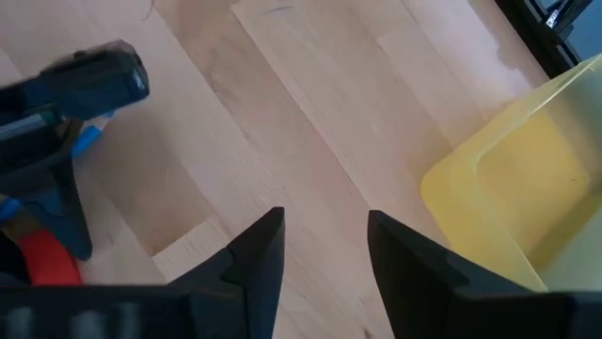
the surface at 379,156 distance from lens: 239 mm
depth to the surface at 264,275: 71 mm
range the surface at 332,106 to the surface at 375,38: 77 mm
est. distance the surface at 404,235 to the surface at 379,156: 163 mm
the surface at 457,258 or the surface at 375,38 in front: the surface at 457,258
real distance the surface at 264,275 to the surface at 368,19: 251 mm
the surface at 404,235 camera distance: 82 mm
depth of the surface at 368,19: 260 mm
